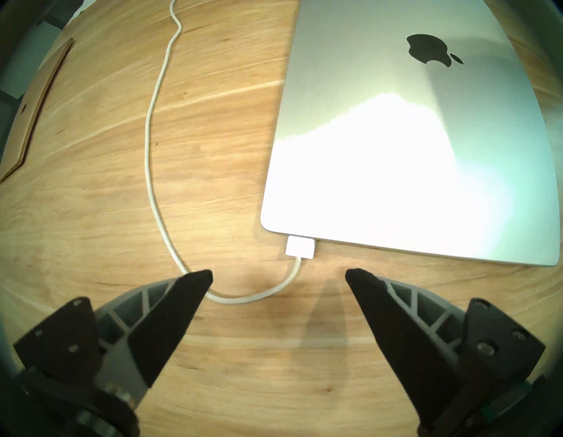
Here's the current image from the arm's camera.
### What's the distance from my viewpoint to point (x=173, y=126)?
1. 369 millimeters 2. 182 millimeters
2.

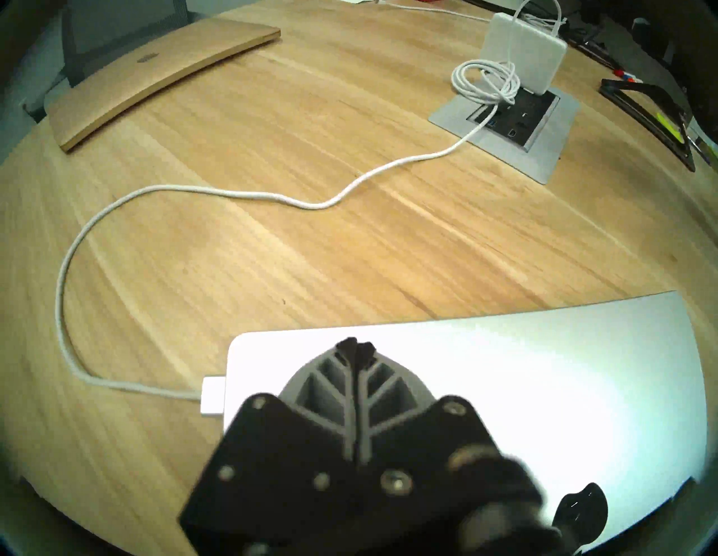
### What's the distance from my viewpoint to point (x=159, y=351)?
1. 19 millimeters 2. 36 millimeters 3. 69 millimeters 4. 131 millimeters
4.

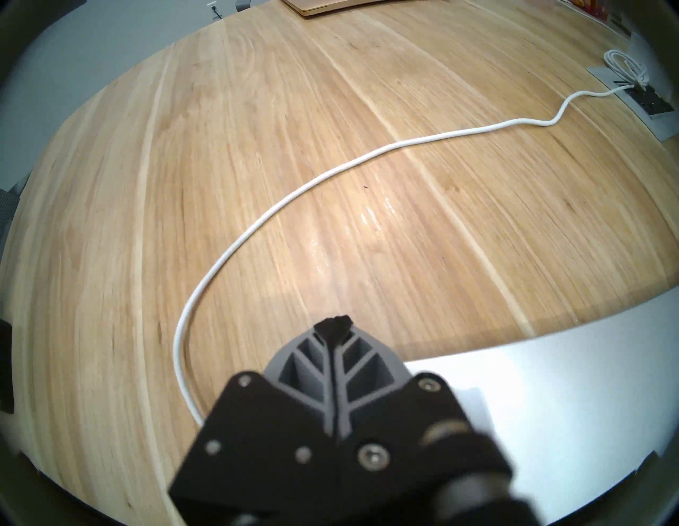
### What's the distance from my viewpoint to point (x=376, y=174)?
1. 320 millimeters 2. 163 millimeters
2.

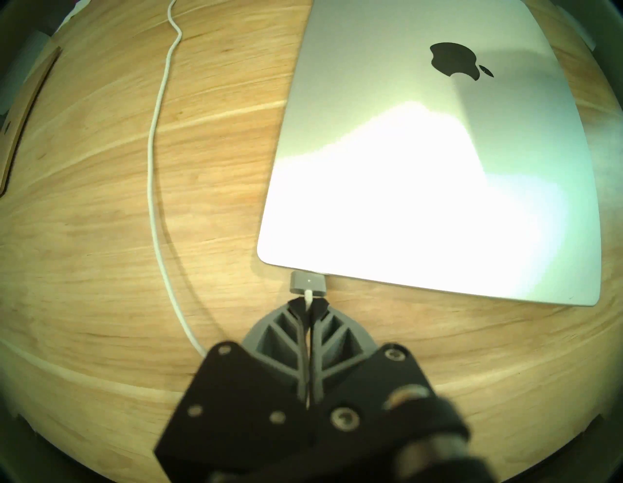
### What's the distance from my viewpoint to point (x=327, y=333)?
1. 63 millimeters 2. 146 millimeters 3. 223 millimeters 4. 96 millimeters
4.

